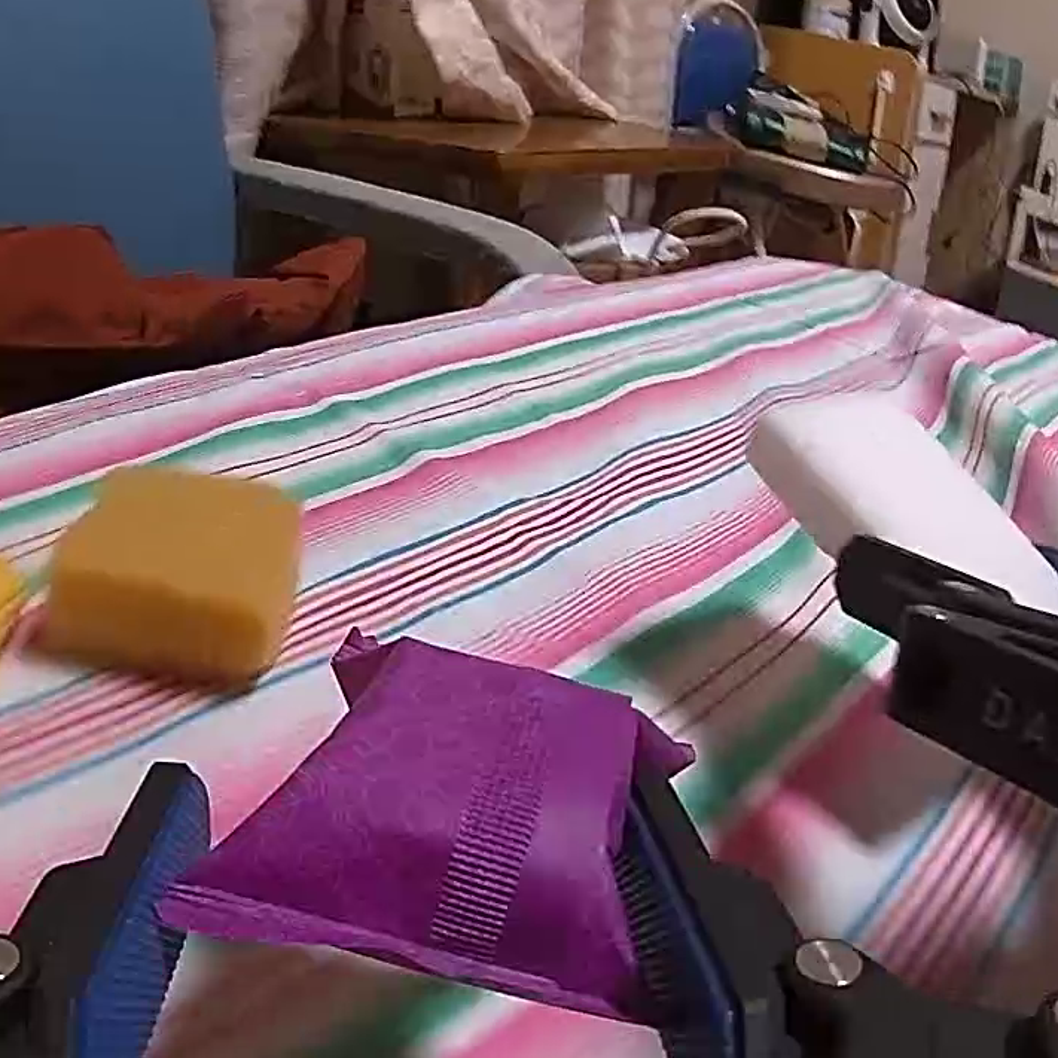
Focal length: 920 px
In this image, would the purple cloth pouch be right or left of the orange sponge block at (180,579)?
Right.
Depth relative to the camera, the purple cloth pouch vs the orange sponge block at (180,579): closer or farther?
Closer.
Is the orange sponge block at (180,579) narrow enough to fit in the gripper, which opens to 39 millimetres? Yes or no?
No.
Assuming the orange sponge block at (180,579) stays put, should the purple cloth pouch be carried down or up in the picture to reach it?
Up.
